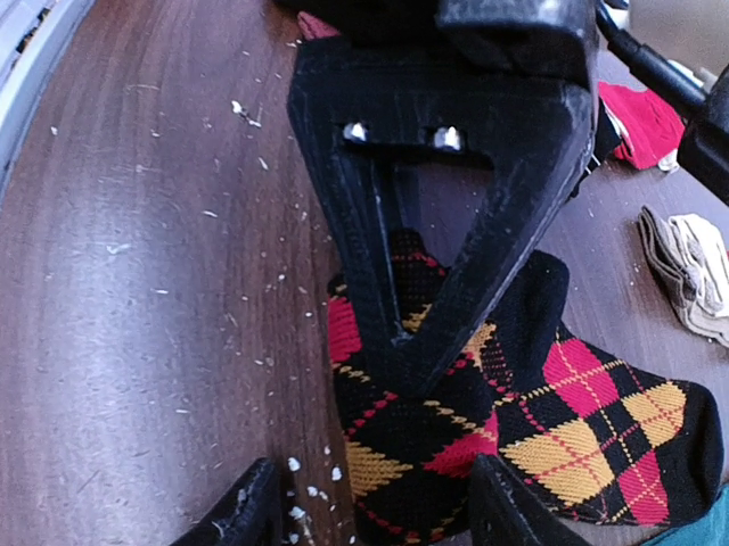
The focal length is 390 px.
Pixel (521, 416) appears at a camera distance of 4.6 inches.
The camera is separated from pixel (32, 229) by 3.8 inches.
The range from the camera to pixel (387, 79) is 2.7 inches.
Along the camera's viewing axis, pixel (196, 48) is 5.9 inches out.
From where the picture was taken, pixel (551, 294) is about 5.0 inches away.
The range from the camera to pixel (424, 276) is 3.9 inches.
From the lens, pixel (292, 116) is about 3.4 inches away.
